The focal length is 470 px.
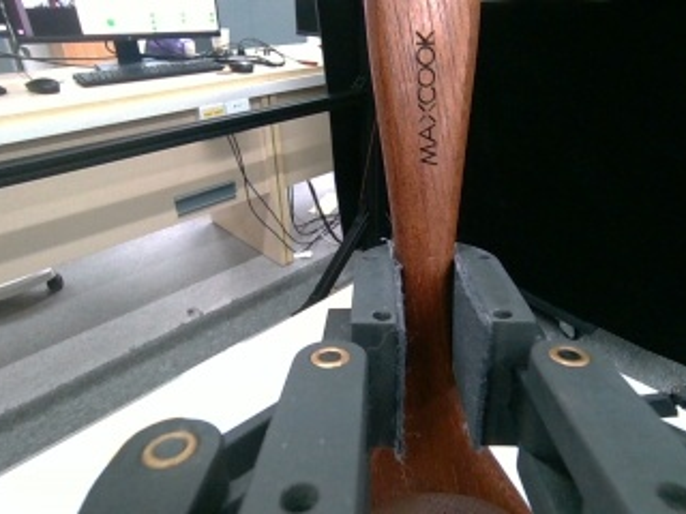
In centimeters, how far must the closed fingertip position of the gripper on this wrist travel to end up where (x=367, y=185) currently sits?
127.7

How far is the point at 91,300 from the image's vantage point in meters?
1.71

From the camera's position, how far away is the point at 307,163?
1.77 metres

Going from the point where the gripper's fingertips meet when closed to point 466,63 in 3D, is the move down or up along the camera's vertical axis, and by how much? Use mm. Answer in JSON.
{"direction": "up", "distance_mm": 44}

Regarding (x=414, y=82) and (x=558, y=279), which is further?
(x=558, y=279)

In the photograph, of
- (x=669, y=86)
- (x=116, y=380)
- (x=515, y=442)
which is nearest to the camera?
(x=515, y=442)

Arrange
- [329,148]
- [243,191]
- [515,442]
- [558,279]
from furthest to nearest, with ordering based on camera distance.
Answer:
1. [329,148]
2. [243,191]
3. [558,279]
4. [515,442]

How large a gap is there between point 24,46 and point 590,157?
1.71 meters

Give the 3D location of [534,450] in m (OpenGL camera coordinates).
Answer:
(0.031, -0.031, -0.072)

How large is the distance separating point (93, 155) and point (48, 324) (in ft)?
2.88

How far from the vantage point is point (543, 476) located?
0.07 meters

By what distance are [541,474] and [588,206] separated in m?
0.89

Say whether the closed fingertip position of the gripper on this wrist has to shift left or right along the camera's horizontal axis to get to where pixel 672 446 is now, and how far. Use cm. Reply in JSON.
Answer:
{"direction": "right", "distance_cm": 2.0}

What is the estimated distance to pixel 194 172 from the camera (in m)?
1.49

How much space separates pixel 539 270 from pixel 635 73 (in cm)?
42.8

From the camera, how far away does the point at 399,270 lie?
0.09 meters

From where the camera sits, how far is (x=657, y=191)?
0.74 m

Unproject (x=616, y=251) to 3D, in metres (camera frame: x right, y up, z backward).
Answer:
(0.509, 0.010, -0.829)

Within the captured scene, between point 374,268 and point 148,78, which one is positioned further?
point 148,78

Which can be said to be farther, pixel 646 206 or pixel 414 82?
pixel 646 206

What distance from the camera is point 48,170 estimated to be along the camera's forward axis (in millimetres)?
951

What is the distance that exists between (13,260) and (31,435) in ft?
1.49

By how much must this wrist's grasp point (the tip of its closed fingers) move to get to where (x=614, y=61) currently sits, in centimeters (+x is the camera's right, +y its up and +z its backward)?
(41.4, 32.0, -59.4)

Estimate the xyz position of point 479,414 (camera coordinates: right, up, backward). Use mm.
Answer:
(24, -28, -81)

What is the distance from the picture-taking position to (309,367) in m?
0.07

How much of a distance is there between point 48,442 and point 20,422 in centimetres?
11.8

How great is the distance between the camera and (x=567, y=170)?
0.84m
